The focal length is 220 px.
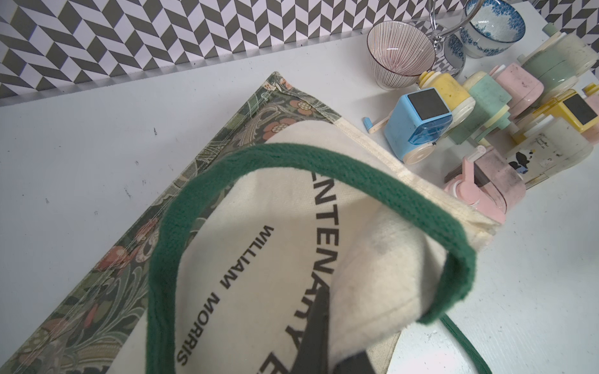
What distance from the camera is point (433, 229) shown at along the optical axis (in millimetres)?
71

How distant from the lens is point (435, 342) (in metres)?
0.265

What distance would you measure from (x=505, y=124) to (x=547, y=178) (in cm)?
9.7

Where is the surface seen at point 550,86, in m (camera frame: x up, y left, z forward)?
(0.155, -0.410, 0.332)

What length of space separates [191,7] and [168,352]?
1.449 feet

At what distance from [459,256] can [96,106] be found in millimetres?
517

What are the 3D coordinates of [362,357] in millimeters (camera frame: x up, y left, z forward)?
(-46, -18, 58)

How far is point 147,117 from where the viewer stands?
1.248 feet

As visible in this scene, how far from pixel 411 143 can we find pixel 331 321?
0.985ft

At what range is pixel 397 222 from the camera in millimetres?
79

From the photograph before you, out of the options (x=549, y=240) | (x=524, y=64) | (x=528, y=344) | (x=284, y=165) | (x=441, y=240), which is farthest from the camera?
(x=524, y=64)

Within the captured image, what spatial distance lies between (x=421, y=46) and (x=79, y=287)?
2.014ft

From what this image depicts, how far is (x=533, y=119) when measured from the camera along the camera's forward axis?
0.321 m

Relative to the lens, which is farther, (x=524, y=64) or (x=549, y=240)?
(x=524, y=64)

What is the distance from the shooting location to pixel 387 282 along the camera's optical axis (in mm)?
69

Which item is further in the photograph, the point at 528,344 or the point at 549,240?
the point at 549,240

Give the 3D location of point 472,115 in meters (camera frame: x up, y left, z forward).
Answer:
(0.103, -0.268, 0.320)

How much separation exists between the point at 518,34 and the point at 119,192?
2.475 feet

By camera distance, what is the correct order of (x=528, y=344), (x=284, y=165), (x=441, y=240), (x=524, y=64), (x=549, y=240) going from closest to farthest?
(x=441, y=240)
(x=284, y=165)
(x=528, y=344)
(x=549, y=240)
(x=524, y=64)

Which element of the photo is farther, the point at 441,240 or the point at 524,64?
the point at 524,64

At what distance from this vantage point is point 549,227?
33.0 cm

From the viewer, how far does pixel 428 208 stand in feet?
0.240

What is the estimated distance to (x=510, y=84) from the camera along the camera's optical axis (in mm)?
317
